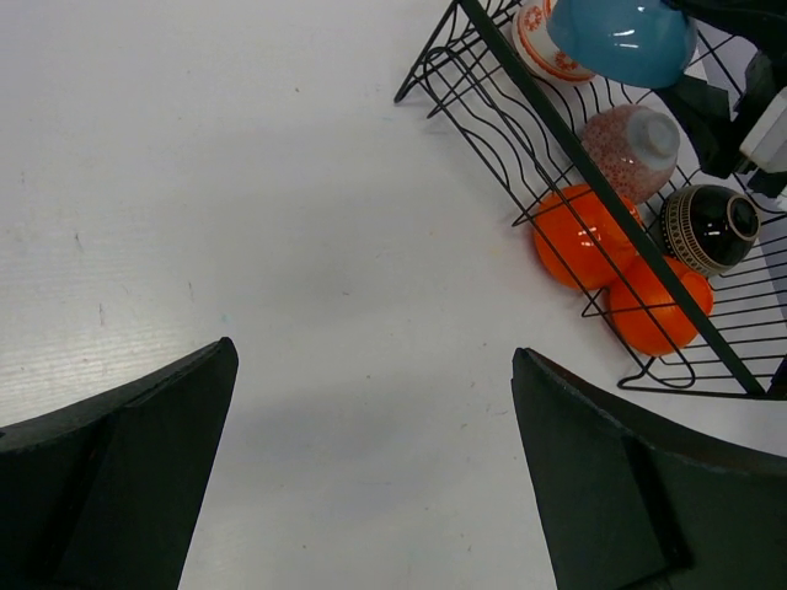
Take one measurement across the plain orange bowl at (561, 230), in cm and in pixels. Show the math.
Actual size ≈ 10.5 cm
Edge pixels: (546, 197), (608, 283)
Size in the image = √((608 − 546)² + (283 − 197)²) = 106 px
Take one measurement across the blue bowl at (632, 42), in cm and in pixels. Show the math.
Actual size ≈ 9.8 cm
Edge pixels: (556, 44), (695, 44)
Size in the image = 695 − 556 = 139 px
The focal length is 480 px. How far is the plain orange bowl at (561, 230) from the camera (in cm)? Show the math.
Depth = focal length × actual size ÷ size in the image = 480 × 10.5 ÷ 106 = 47.5 cm
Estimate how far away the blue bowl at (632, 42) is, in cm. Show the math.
Depth = focal length × actual size ÷ size in the image = 480 × 9.8 ÷ 139 = 33.8 cm
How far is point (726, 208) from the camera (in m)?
0.52
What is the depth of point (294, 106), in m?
0.44
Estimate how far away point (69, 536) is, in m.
0.07
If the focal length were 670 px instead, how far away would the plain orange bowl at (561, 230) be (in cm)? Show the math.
Depth = focal length × actual size ÷ size in the image = 670 × 10.5 ÷ 106 = 66.4 cm
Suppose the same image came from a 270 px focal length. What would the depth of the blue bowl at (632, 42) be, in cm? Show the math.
Depth = focal length × actual size ÷ size in the image = 270 × 9.8 ÷ 139 = 19.0 cm
